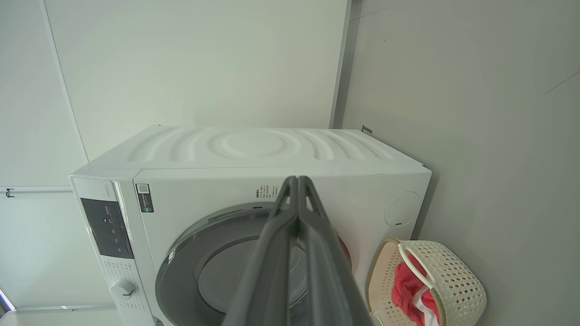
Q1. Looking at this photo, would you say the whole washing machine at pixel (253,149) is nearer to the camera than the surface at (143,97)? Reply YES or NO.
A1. YES

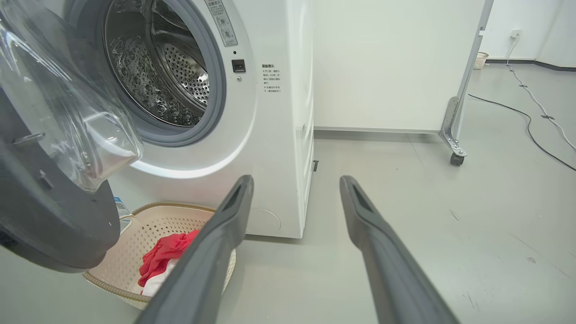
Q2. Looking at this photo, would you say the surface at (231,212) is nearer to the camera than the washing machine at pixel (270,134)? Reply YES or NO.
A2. YES

